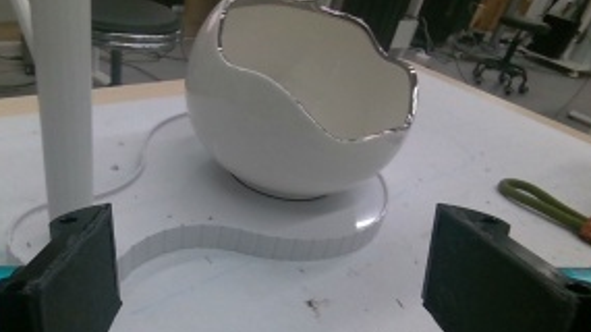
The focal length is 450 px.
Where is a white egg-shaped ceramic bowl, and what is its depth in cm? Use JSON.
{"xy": [310, 131], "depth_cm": 22.0}
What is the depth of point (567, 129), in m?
0.561
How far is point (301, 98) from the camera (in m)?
0.326
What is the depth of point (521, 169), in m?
0.424
